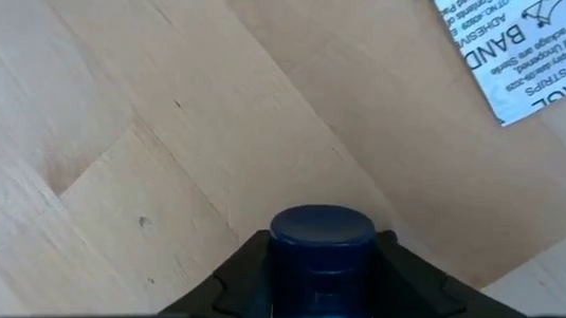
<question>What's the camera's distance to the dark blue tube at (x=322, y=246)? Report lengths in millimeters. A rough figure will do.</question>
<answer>about 86 mm</answer>
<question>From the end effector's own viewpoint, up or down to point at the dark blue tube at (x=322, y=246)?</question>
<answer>up</answer>
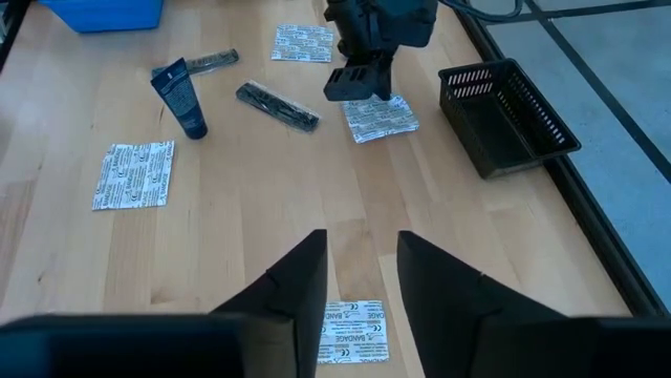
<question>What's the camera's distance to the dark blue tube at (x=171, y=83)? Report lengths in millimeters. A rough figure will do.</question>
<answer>about 366 mm</answer>
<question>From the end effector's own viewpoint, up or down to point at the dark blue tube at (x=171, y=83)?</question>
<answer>up</answer>
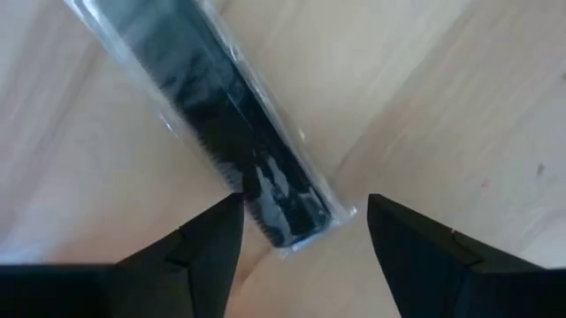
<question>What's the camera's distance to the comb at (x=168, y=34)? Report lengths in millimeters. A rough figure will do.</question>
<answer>about 100 mm</answer>
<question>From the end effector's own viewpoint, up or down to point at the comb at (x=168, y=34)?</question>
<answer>up</answer>
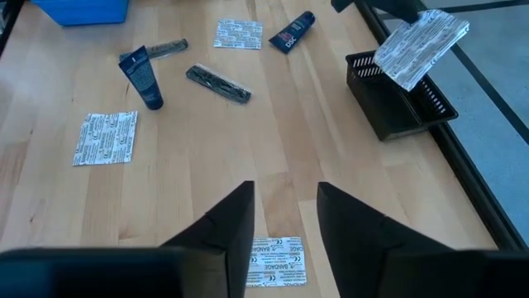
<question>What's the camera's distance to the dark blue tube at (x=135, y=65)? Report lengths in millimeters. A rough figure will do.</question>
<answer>about 366 mm</answer>
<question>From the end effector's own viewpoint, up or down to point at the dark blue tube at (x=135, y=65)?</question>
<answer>up</answer>
